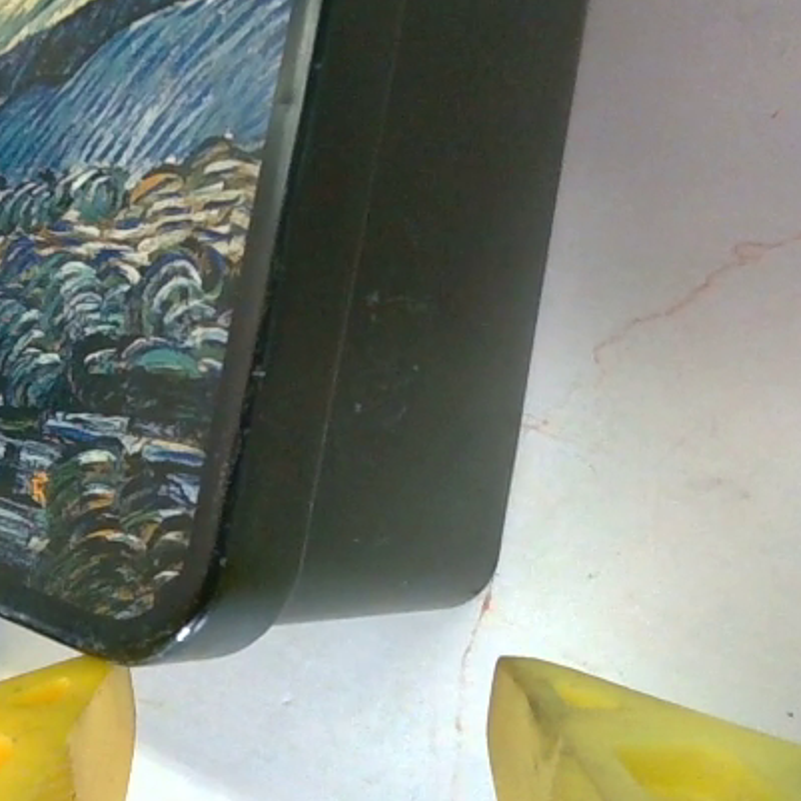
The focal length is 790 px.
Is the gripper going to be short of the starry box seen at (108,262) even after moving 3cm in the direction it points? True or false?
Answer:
false
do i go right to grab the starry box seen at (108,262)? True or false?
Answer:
false
